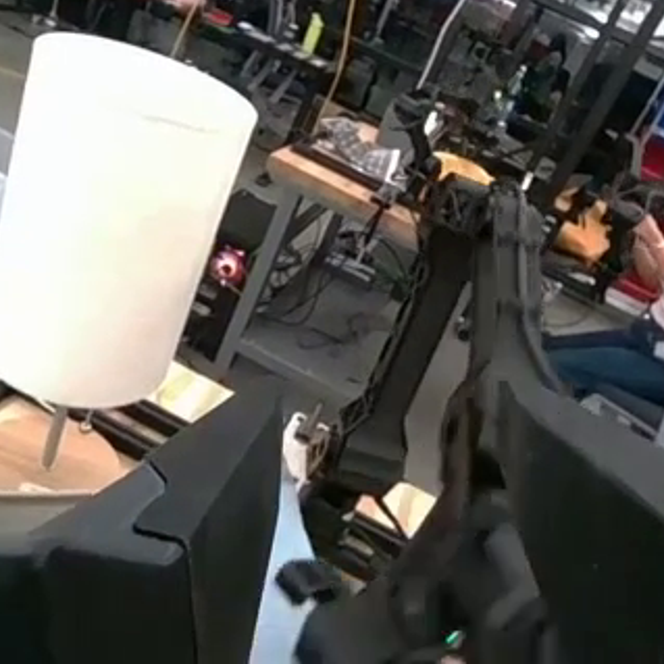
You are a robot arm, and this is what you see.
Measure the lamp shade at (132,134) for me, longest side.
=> 0.28 m
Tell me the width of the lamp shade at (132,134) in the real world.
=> 0.15 m
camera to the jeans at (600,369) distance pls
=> 2.40 m
